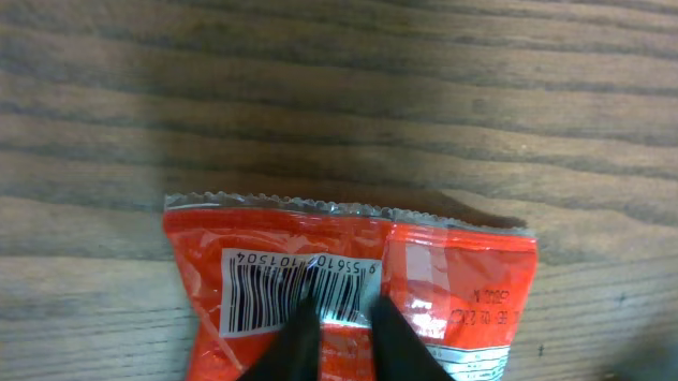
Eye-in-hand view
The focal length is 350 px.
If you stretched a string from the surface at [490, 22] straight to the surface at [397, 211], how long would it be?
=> About 6.5 cm apart.
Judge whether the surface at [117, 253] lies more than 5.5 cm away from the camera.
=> Yep
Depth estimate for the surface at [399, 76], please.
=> That's 10.5 cm.
